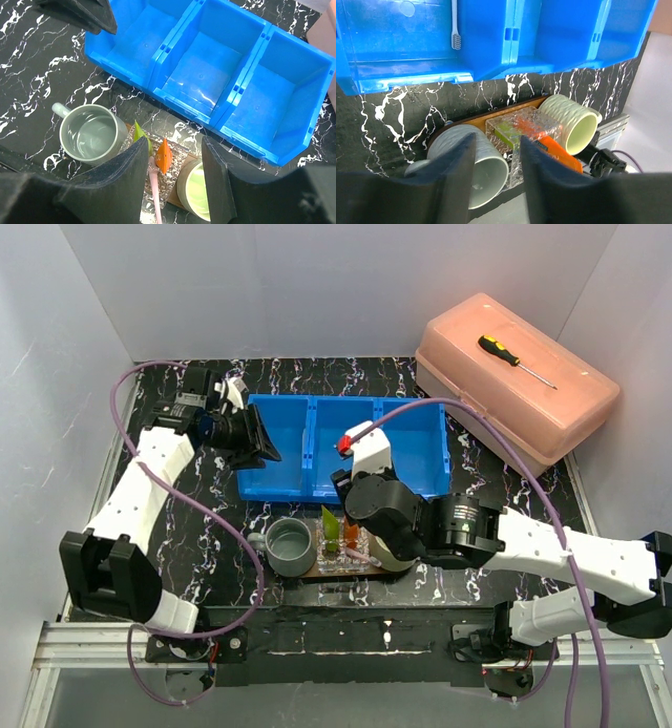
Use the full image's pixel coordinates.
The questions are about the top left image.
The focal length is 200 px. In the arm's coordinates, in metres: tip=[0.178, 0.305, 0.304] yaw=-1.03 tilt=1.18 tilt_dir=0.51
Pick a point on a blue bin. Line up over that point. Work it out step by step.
Blue bin: at (245, 145)
Where the gripper would land: (165, 155)
Offset right in the image ≈ 0.161 m
Offset up in the image ≈ 0.031 m
Image right, in the arm's axes = (cos(yaw), sin(yaw)) = (cos(-1.03), sin(-1.03)) = (0.515, -0.857)
Image up, in the arm's axes = (-sin(yaw), cos(yaw)) = (0.857, 0.515)
Move = offset right × image right + offset up × image up = 0.161 × (0.515, -0.857) + 0.031 × (0.857, 0.515) = (0.109, -0.122) m
New position = tip + move = (0.178, 0.305) + (0.109, -0.122) = (0.287, 0.183) m
Distance to move = √(0.109² + (-0.122)²) = 0.164 m
Lined up to begin with (within 0.02 m)? 0.164 ≥ 0.02, so no
